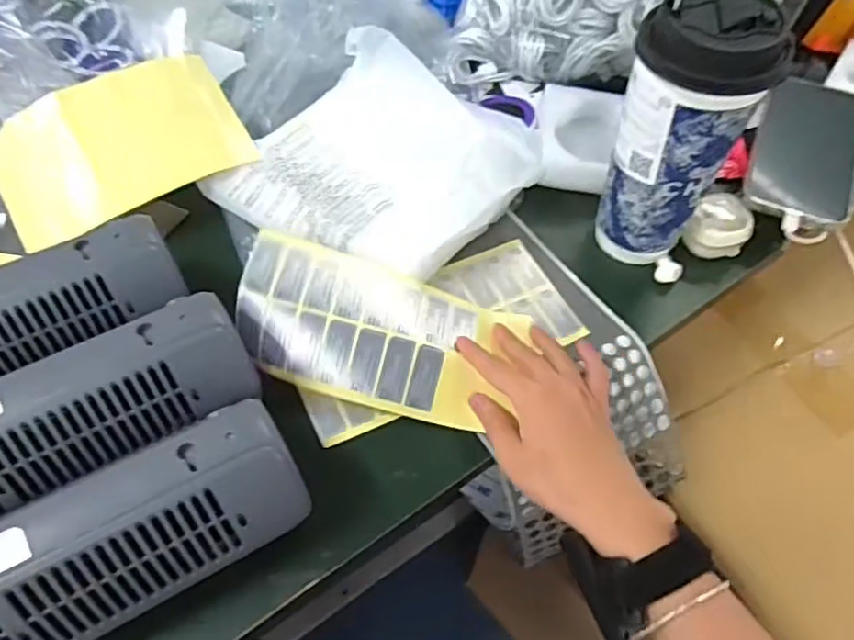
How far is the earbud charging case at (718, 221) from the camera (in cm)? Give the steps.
Edges: (684, 226), (754, 226)
Physical size ~ 5.5 cm
Size in pixels = 754 - 684 = 70 px
Focal length ~ 630 px
Distance from the camera = focal length * physical size / size in pixels = 630 * 5.5 / 70 = 49.5 cm
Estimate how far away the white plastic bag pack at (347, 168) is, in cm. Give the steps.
Edges: (199, 187), (538, 140)
Physical size ~ 27.7 cm
Size in pixels = sqrt((538 - 199)**2 + (187 - 140)**2) = 342 px
Distance from the camera = focal length * physical size / size in pixels = 630 * 27.7 / 342 = 51.0 cm
